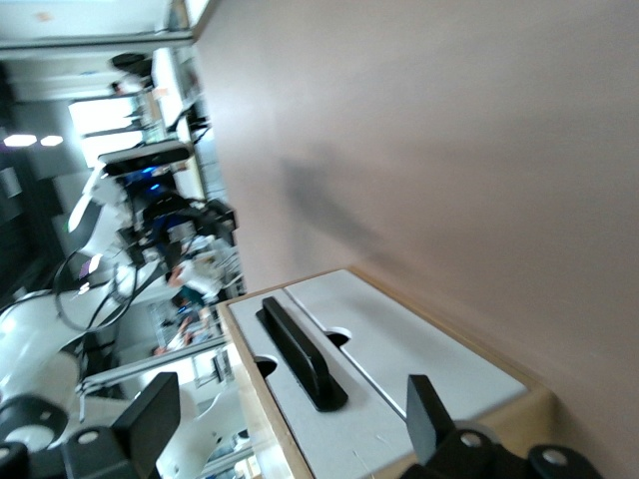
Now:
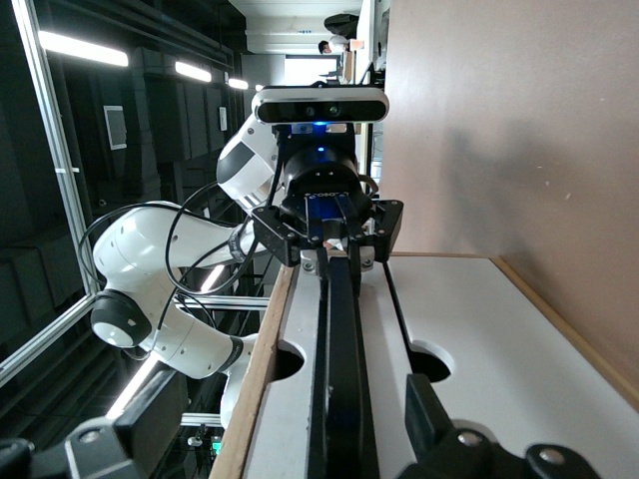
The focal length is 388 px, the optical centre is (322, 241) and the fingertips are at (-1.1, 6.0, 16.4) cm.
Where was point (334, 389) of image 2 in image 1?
[311, 356]
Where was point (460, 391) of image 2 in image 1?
[358, 344]
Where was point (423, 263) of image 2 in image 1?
[308, 283]
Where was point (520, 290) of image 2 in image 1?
[369, 283]
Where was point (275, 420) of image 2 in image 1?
[281, 389]
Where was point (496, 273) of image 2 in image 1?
[353, 277]
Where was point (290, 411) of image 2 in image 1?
[285, 383]
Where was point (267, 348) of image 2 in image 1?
[251, 362]
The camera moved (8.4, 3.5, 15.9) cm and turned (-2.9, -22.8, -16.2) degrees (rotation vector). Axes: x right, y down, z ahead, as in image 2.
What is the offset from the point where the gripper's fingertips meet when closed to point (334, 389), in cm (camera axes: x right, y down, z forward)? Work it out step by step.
In image 1: (311, 356)
Lens distortion: small
With the camera's turn undone = (311, 356) rotated by (2.9, 22.8, 16.2) degrees = (438, 355)
Shift in x = 438 − 334 = 104 px
Pixels from centre = 438 − 322 = 116 px
Depth = (focal length × move right − pixels from centre × move ahead) / shift = (388 × 8.4 − 116 × 15.9) / 104 = (3259.2 − 1844.4) / 104 = 1414.8 / 104 = 13.6 cm
Right of the camera = (x − centre x) × depth / focal length = (334 − 322) × 13.6 / 388 = 0.4 cm
Down from the camera = (y − centre y) × depth / focal length = (389 − 241) × 13.6 / 388 = 5.2 cm
From the fingertips = (right, down, depth) − fingertips = (0.4, 5.2, 13.6) − (-1.1, 6.0, 16.4) = (1.5, -0.8, -2.8) cm
Between the fingers? maybe
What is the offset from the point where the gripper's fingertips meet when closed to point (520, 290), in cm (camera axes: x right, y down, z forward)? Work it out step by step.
In image 1: (369, 283)
Lens distortion: small, but the shift is too small to rely on once the turn is undone
Estimated depth ≈ 29.9 cm
Right of the camera ≈ 15.5 cm
Down from the camera ≈ 3.9 cm
From the fingertips = (right, down, depth) − fingertips = (15.5, 3.9, 29.9) − (-1.1, 6.0, 16.4) = (16.6, -2.1, 13.5) cm
Between the fingers? no
